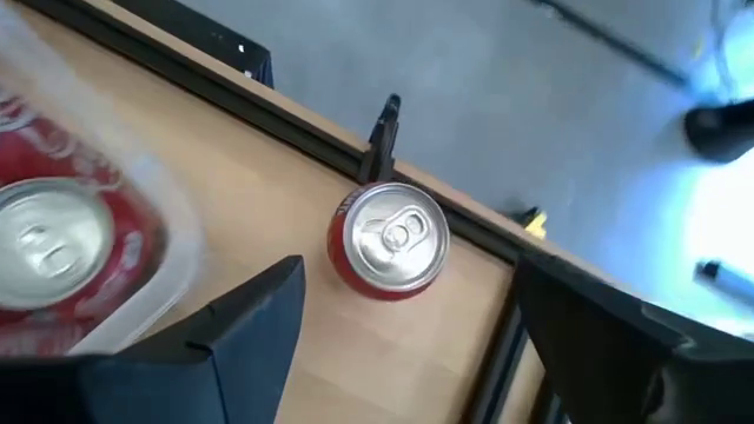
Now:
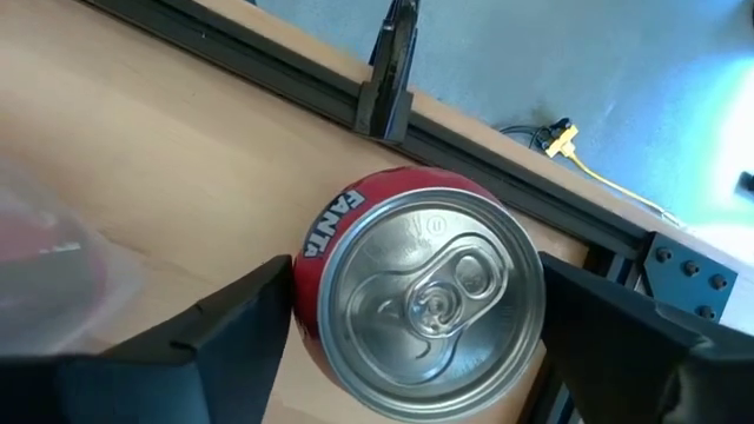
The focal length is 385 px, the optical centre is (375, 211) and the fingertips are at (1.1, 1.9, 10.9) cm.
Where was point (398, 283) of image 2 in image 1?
[380, 224]
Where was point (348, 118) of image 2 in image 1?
[354, 171]
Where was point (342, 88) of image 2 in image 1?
[351, 154]
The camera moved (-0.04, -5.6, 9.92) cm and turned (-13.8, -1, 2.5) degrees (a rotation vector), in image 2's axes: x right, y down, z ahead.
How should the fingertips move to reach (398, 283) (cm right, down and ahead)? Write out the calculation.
In image 1: (380, 224)
Lens distortion: small
Without the rotation = (380, 224) rotated by (13.8, 1, -2.5) degrees = (385, 130)
Parallax in y = 130 - 283 = -153 px
Pixels from centre = 130 - 211 = -81 px
Depth = (focal length * move down - pixels from centre * move ahead) / parallax = (385 * (-5.6) - (-81) * 9.92) / (-153) = (-2156 - (-803.52)) / (-153) = -1352.48 / (-153) = 8.8 cm
Right of the camera = (x - centre x) * depth / focal length = (398 - 375) * 8.8 / 385 = 0.5 cm
Down from the camera = (y - centre y) * depth / focal length = (283 - 211) * 8.8 / 385 = 1.6 cm
From the fingertips = (right, down, depth) - fingertips = (0.5, 1.6, 8.8) - (1.1, 1.9, 10.9) = (-0.6, -0.3, -2.1) cm
Is that point where the fingertips would close? yes
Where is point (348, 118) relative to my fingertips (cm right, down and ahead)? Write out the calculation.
In image 1: (354, 171)
Lens distortion: small
Without the rotation = (354, 171) rotated by (13.8, 1, -2.5) degrees = (356, 74)
Parallax in y = 74 - 118 = -44 px
Pixels from centre = 74 - 211 = -137 px
Depth = (focal length * move down - pixels from centre * move ahead) / parallax = (385 * (-5.6) - (-137) * 9.92) / (-44) = (-2156 - (-1359.04)) / (-44) = -796.96 / (-44) = 18.1 cm
Right of the camera = (x - centre x) * depth / focal length = (348 - 375) * 18.1 / 385 = -1.3 cm
Down from the camera = (y - centre y) * depth / focal length = (118 - 211) * 18.1 / 385 = -4.4 cm
From the fingertips = (right, down, depth) - fingertips = (-1.3, -4.4, 18.1) - (1.1, 1.9, 10.9) = (-2.4, -6.3, 7.2) cm
Is that point where the fingertips would close? no
